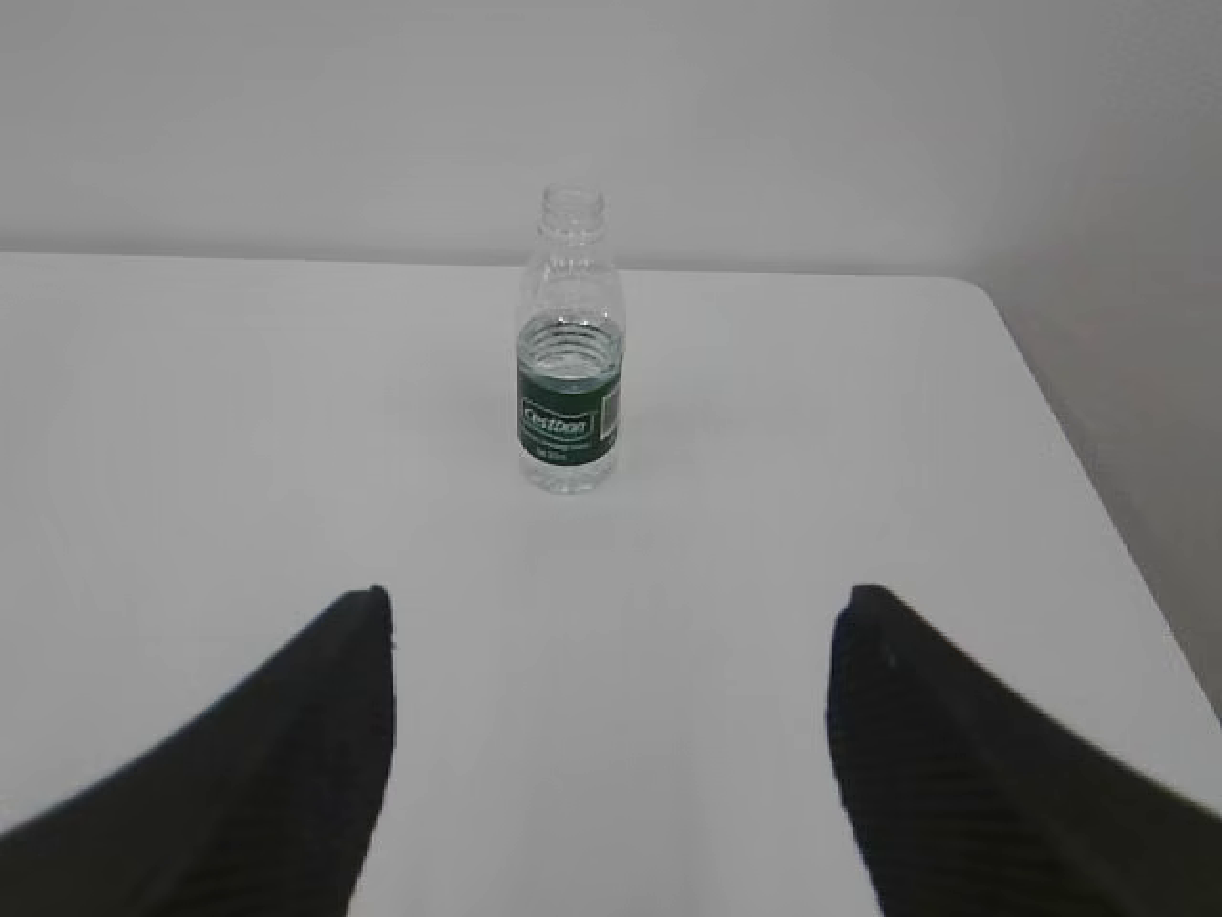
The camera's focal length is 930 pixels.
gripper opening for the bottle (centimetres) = 6
